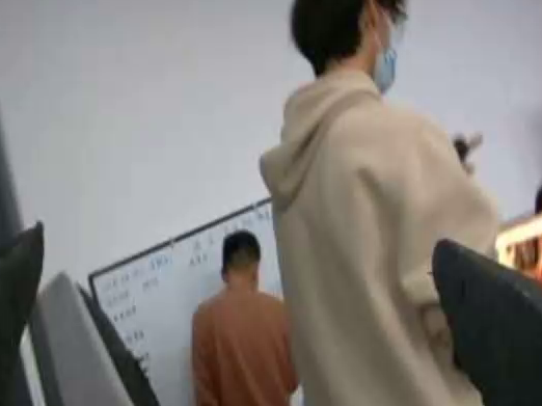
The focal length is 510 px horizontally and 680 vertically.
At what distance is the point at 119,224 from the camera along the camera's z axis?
268.1cm

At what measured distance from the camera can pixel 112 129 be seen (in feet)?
9.140

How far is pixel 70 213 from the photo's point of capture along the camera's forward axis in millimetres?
2584

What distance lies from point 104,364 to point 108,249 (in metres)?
1.344

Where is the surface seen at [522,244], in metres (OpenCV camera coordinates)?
(0.752, 0.098, 1.640)

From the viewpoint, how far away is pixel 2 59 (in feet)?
8.489

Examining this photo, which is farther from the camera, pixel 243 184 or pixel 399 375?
pixel 243 184

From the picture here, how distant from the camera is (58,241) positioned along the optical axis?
249.9 cm

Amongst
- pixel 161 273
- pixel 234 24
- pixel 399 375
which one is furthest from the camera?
pixel 234 24

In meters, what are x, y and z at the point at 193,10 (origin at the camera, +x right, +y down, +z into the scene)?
(-0.491, -0.896, 3.183)

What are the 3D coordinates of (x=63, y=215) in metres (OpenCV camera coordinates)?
(-1.100, 0.044, 2.566)

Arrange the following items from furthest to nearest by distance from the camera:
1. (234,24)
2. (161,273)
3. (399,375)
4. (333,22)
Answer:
(234,24), (161,273), (333,22), (399,375)

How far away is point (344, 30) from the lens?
119.6 centimetres

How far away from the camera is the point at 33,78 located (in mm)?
2651

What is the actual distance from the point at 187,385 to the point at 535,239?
5.147 ft

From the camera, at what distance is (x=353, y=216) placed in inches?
38.35

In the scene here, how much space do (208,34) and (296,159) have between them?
225.1cm

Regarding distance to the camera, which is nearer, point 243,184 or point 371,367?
point 371,367

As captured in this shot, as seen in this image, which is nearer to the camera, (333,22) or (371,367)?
(371,367)

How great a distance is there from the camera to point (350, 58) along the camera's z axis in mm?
1207

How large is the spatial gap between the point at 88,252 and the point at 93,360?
133.3cm

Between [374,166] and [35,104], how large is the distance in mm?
2238

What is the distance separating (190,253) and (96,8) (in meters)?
1.247
